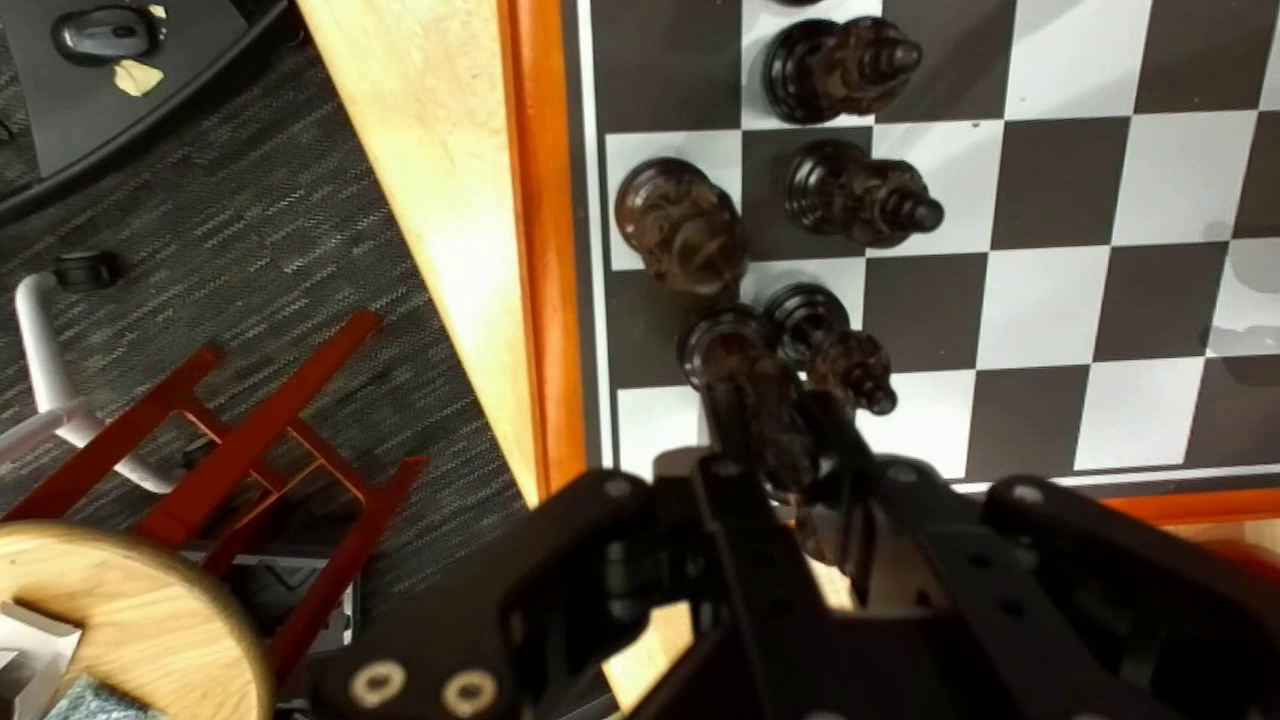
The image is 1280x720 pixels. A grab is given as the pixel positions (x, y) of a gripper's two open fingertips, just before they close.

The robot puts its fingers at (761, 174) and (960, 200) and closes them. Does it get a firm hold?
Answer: Yes

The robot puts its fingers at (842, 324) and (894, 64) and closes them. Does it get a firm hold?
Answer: Yes

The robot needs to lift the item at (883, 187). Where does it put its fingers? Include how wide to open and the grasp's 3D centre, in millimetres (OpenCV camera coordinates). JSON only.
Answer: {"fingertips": [[841, 309], [895, 82]], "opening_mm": 57, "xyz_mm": [57, -41, 186]}

